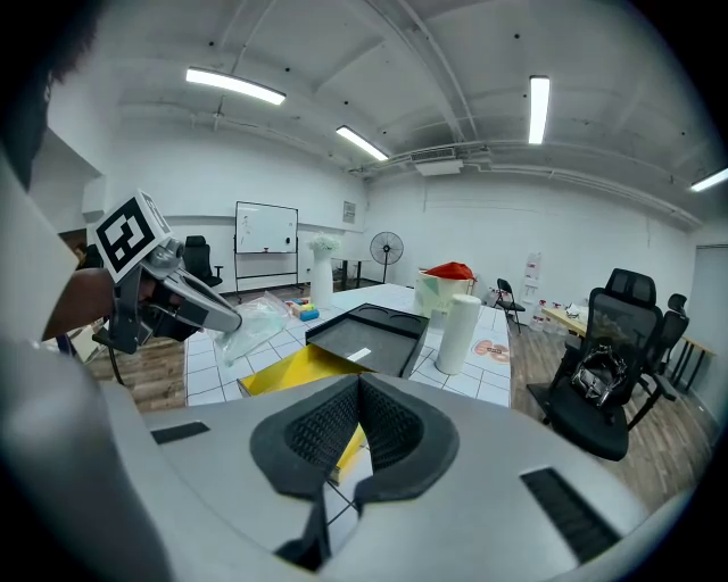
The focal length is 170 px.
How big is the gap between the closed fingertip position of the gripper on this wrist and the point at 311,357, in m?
0.271

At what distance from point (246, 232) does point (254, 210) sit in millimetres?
413

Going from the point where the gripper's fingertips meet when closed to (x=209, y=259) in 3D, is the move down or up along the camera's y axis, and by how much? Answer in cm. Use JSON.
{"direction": "up", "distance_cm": 53.9}

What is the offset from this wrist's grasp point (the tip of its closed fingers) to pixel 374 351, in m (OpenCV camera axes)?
(0.029, 0.068, 0.208)

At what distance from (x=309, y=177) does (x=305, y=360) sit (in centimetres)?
410.9

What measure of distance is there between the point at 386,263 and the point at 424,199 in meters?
1.810

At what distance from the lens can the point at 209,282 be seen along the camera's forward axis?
2034 mm

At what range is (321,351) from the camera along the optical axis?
1.184 feet

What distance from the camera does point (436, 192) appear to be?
3493 mm

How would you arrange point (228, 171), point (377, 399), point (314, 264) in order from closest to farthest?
point (377, 399)
point (314, 264)
point (228, 171)

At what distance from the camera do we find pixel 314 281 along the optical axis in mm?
666

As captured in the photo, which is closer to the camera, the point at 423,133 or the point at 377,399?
the point at 377,399

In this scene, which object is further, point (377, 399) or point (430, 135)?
point (430, 135)

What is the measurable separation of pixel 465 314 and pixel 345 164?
460.5 centimetres

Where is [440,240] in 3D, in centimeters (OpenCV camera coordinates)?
(172.0, -106.4, 355.2)

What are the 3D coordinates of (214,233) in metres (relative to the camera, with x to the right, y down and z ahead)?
(-2.525, -0.927, 2.296)

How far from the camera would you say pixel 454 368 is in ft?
1.093

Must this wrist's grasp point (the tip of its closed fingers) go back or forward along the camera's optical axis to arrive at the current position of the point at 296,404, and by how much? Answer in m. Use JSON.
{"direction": "back", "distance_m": 0.040}

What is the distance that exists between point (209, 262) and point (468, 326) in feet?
11.545

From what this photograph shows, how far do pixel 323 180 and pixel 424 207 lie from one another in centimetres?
247.0

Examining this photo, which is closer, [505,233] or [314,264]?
[314,264]

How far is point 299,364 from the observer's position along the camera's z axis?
315 millimetres

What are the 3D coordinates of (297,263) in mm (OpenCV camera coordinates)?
(-1430, -544, 3565)

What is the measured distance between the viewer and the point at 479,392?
278 mm

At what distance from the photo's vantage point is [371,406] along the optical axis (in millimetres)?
89

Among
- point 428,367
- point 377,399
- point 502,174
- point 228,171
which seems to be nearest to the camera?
point 377,399

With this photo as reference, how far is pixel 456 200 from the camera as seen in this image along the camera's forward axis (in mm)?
3224
